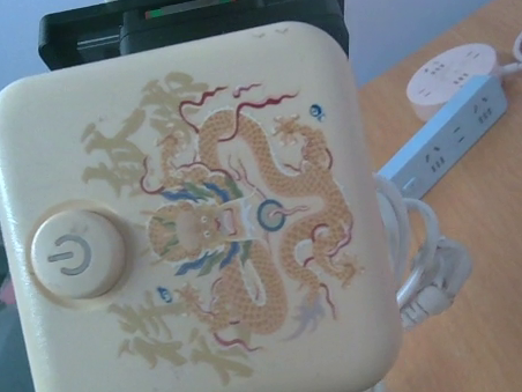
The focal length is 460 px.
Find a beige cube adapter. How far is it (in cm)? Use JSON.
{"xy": [185, 191], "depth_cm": 6.3}
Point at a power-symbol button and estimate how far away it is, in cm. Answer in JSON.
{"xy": [77, 250], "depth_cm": 6.2}
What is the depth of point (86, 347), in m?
0.064
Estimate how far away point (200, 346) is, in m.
0.064
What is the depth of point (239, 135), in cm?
6.3
